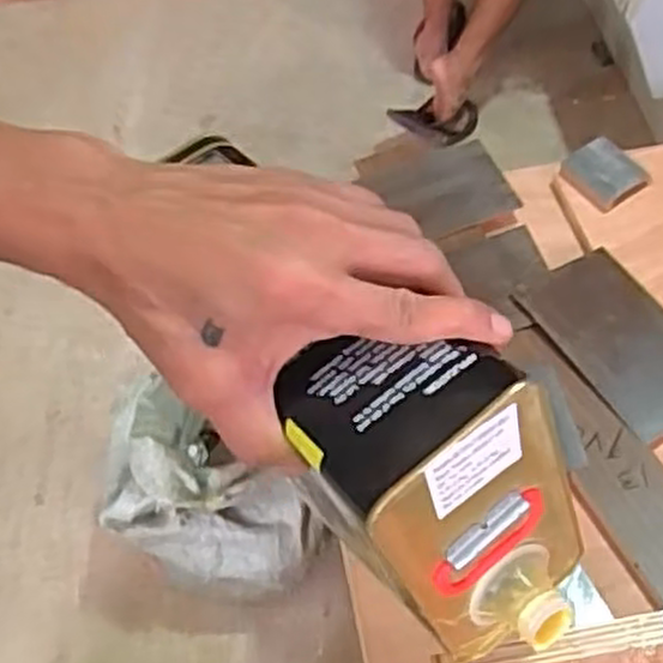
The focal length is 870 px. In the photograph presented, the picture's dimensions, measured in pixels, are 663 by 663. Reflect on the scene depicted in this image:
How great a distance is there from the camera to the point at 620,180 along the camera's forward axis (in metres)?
1.214

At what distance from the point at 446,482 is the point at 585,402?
2.388 ft

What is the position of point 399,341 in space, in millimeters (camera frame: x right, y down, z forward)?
(27, 5, 336)

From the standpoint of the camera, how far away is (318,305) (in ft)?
1.073

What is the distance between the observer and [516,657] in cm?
45.2

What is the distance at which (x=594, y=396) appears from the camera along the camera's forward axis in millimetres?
1010

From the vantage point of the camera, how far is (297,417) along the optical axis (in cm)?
34.2

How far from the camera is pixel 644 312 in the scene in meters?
1.073

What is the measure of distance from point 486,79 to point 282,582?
4.202ft

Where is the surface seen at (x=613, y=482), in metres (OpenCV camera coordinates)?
(0.322, 0.171, 0.943)

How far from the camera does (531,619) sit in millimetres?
375

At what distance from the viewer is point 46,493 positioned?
1.617 m

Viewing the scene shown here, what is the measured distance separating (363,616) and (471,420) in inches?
26.28

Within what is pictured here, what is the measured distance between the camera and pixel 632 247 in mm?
1142

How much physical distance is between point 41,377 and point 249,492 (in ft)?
2.118

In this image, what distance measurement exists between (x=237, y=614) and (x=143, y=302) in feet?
3.798

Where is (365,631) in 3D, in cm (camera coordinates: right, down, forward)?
(3.5, 32.5, 91.1)
